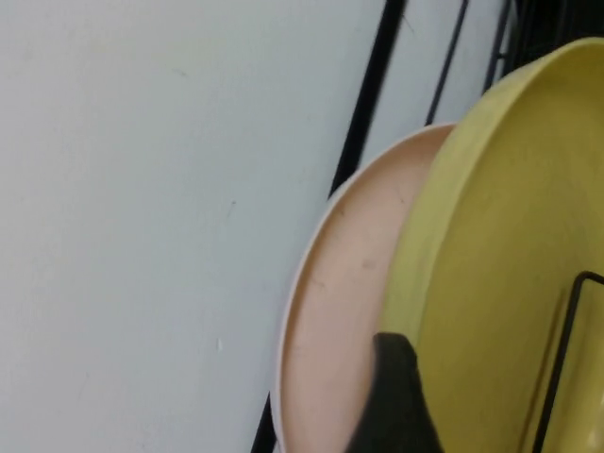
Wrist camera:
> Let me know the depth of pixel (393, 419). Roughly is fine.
roughly 81 millimeters
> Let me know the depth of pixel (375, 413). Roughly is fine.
roughly 82 millimeters
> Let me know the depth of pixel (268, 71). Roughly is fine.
roughly 282 millimeters
